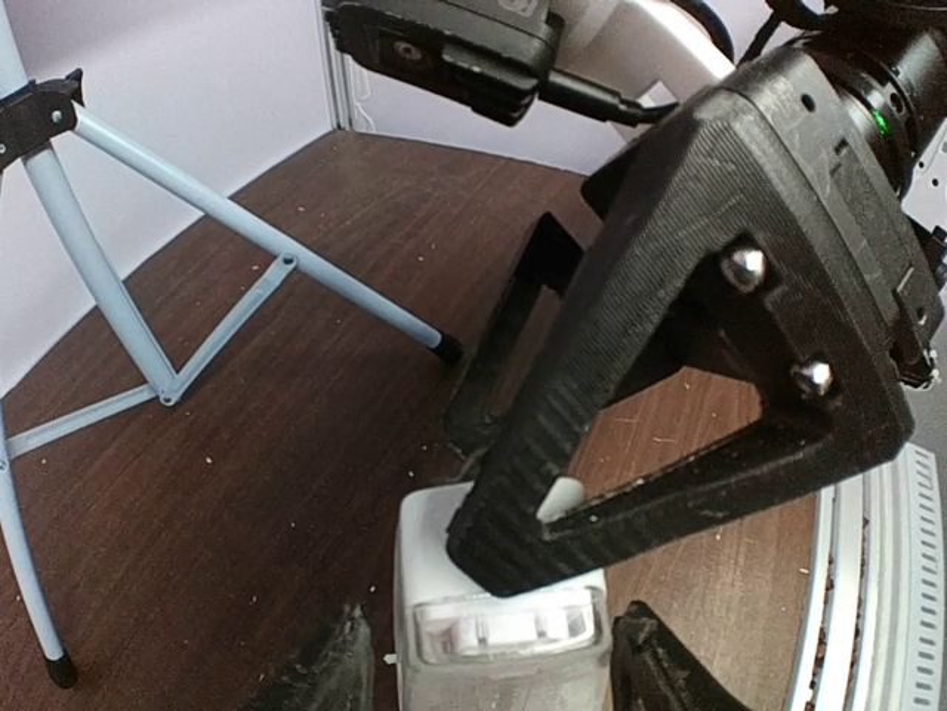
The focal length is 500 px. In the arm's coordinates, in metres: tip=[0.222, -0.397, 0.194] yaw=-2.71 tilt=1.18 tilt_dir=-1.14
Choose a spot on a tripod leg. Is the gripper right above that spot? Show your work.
Tripod leg: pixel (107, 139)
Going straight down, the gripper lands at: (491, 629)
Error right in the image ~ -0.187 m
Error up in the image ~ 0.175 m
Image right, in the arm's axes = (cos(yaw), sin(yaw)) = (cos(-2.71), sin(-2.71)) = (-0.908, -0.418)
Image up, in the arm's axes = (-sin(yaw), cos(yaw)) = (0.418, -0.908)
Move = error right * image right + error up * image up = -0.187 * (-0.908, -0.418) + 0.175 * (0.418, -0.908) = (0.243, -0.081) m
Goal = tip + move = (0.222, -0.397) + (0.243, -0.081) = (0.465, -0.478) m
Distance to move = sqrt(0.243**2 + (-0.081)**2) = 0.256 m
Lined up (within 0.02 m)? 0.256 >= 0.02, so no
